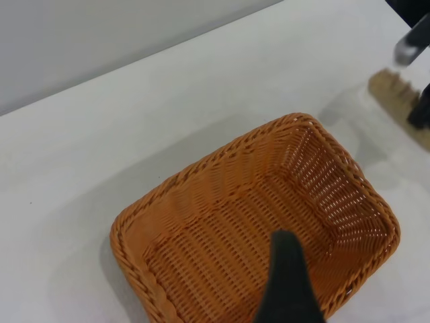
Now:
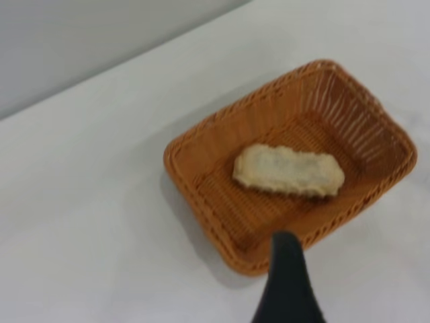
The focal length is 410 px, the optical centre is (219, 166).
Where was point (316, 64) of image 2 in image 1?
[291, 118]
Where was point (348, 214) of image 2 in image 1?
[330, 307]
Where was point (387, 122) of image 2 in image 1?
[368, 192]
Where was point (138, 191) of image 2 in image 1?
[70, 265]
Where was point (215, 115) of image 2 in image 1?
[177, 177]
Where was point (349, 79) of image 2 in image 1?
[327, 139]
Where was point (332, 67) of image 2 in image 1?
[309, 123]
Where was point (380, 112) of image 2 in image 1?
[361, 180]
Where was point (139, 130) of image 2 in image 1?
[73, 183]
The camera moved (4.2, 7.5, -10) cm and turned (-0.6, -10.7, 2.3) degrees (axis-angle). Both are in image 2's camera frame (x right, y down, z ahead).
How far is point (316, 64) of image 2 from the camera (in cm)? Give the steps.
In image 1: (291, 118)
Lens distortion: small
Without the rotation = (291, 118) rotated by (0.6, 10.7, -2.3) degrees = (371, 106)
Disparity in x = 371 - 316 = 55 px
Pixels from centre = 371 - 219 = 152 px
Depth = (focal length * move right - pixels from centre * move ahead) / disparity = (410 * 4.2 - 152 * (-10)) / 55 = (1722 - (-1520)) / 55 = 3242 / 55 = 58.9 cm
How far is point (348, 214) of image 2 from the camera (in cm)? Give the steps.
In image 1: (330, 307)
Lens distortion: small
Without the rotation = (330, 307) rotated by (0.6, 10.7, -2.3) degrees = (423, 306)
Disparity in y = 306 - 214 = 92 px
Pixels from centre = 306 - 166 = 140 px
Depth = (focal length * move down - pixels from centre * move ahead) / disparity = (410 * 7.5 - 140 * (-10)) / 92 = (3075 - (-1400)) / 92 = 4475 / 92 = 48.6 cm
